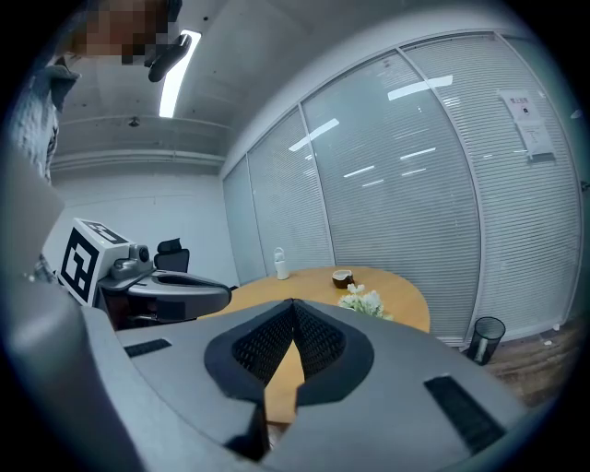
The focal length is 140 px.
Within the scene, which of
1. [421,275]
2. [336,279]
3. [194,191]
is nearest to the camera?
[336,279]

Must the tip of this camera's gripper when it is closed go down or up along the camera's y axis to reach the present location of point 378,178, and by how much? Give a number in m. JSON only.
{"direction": "up", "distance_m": 0.429}

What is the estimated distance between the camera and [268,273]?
1838 millimetres

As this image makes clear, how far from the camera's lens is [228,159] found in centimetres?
233.0

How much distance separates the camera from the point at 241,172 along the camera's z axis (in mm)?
2046

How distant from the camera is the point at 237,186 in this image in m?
2.17

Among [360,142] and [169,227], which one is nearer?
[360,142]

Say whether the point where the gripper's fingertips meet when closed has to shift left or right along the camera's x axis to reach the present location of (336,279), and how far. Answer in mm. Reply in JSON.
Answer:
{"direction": "right", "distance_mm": 204}

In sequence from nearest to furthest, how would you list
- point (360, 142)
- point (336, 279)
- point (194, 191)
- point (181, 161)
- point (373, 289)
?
1. point (373, 289)
2. point (336, 279)
3. point (360, 142)
4. point (181, 161)
5. point (194, 191)

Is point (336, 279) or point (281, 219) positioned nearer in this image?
point (336, 279)

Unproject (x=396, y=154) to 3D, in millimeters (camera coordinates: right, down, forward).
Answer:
(670, -519, 731)

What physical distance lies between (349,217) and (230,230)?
7.370 feet

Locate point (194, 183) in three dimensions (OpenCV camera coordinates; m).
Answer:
(-1.999, -0.972, 2.338)

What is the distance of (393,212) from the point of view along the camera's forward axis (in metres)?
0.81

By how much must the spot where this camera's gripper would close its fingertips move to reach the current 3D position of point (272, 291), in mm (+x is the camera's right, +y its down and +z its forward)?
(-122, 276, 630)

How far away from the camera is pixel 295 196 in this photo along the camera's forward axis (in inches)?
53.74

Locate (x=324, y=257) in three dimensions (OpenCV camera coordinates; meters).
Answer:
(0.255, 0.223, 1.222)

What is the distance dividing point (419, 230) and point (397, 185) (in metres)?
0.32

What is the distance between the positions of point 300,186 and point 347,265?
82.8cm

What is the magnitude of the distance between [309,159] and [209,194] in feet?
7.44

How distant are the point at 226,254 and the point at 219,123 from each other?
2.74m

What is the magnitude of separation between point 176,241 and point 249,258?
1.09 m

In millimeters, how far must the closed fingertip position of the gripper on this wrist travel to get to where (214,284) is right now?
95

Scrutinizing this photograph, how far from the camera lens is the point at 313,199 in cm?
122.4

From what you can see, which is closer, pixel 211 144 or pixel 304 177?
pixel 304 177

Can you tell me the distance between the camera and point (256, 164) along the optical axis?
5.729 feet

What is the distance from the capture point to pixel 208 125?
216.9 cm
